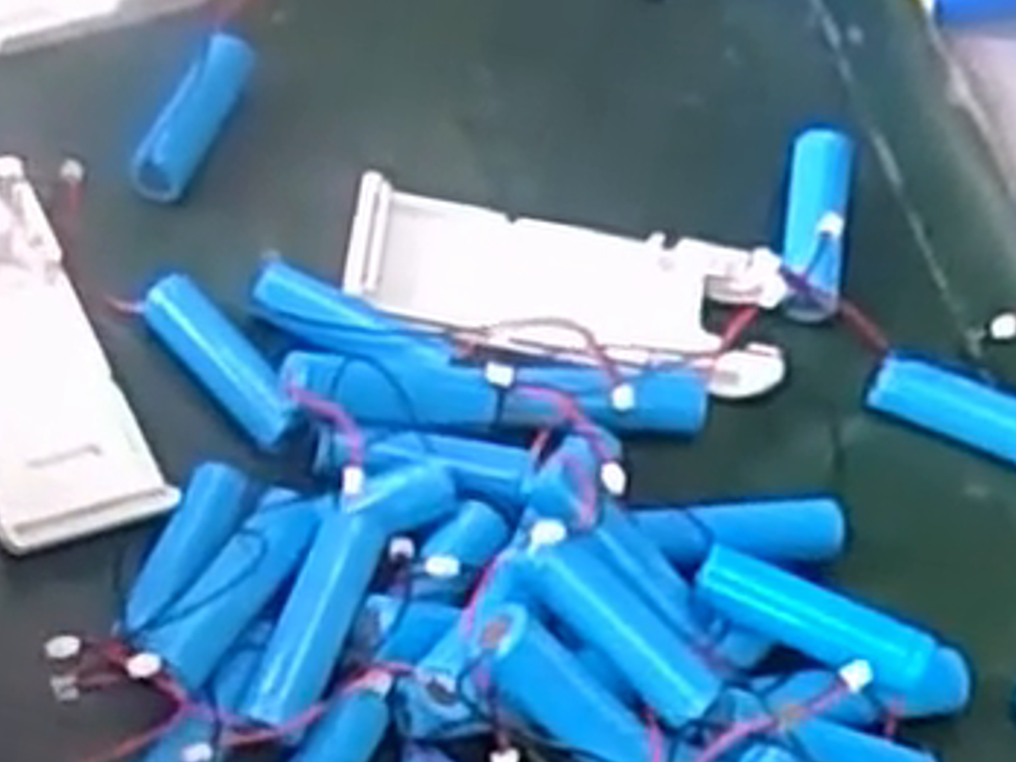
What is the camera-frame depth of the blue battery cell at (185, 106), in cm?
50.3
